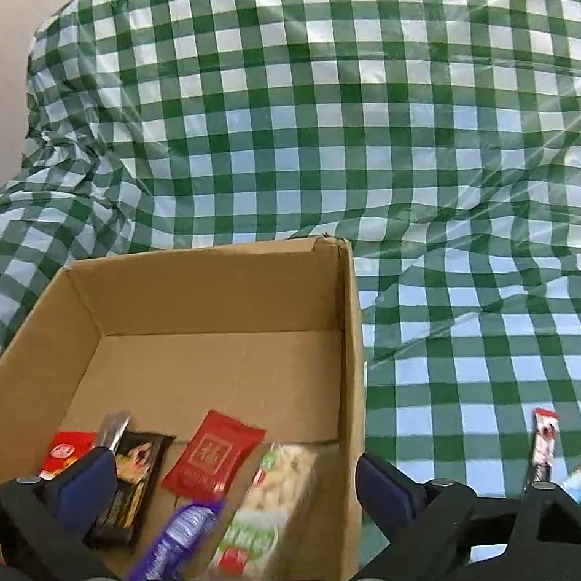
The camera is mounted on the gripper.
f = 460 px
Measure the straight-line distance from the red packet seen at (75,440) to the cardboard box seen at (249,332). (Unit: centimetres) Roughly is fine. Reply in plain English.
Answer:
Straight-line distance, the red packet seen at (75,440) to the cardboard box seen at (249,332): 20 cm.
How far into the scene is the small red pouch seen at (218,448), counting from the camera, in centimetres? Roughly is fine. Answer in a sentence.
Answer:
The camera sees the small red pouch seen at (218,448) at a depth of 36 cm.
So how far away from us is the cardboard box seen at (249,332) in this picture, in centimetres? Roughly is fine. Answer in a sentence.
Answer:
The cardboard box seen at (249,332) has a depth from the camera of 46 cm.
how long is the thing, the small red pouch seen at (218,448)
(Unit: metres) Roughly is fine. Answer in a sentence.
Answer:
End to end, the small red pouch seen at (218,448) spans about 0.07 m.
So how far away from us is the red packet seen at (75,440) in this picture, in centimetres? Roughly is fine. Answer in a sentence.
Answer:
From where the picture was taken, the red packet seen at (75,440) is about 39 cm away.
